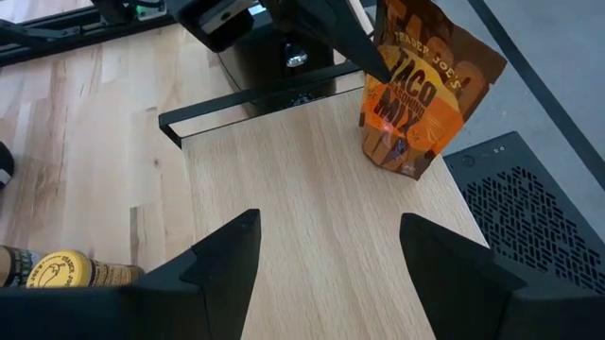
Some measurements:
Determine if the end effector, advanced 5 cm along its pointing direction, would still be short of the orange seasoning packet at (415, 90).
Yes.
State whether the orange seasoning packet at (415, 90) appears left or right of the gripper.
Right.
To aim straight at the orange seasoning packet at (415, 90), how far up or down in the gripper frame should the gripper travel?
Up: 3.9 cm.
